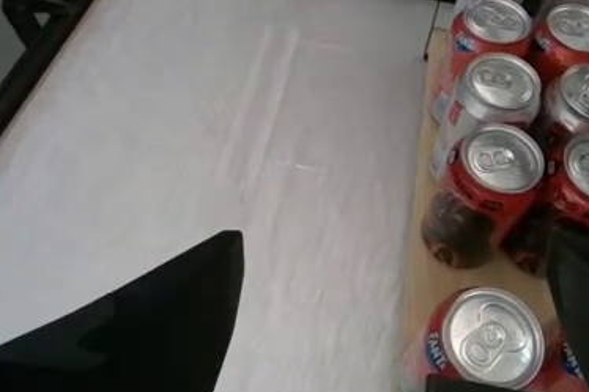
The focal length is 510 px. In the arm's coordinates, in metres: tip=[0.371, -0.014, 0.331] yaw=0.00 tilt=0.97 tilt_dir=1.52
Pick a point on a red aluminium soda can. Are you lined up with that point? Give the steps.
Red aluminium soda can: at (572, 36)
Spot straight below the gripper: below the image
Error right in the image ≈ 0.183 m
Error up in the image ≈ 0.266 m
Image right, in the arm's axes = (cos(yaw), sin(yaw)) = (cos(0.00), sin(0.00)) = (1.000, 0.000)
Image up, in the arm's axes = (-sin(yaw), cos(yaw)) = (0.000, 1.000)
Move = error right * image right + error up * image up = 0.183 * (1.000, 0.000) + 0.266 * (0.000, 1.000) = (0.183, 0.266) m
Target = tip + move = (0.371, -0.014) + (0.183, 0.266) = (0.554, 0.252) m
Length of the move = sqrt(0.183^2 + 0.266^2) = 0.323 m
Lined up (within 0.02 m)? 0.323 >= 0.02, so no
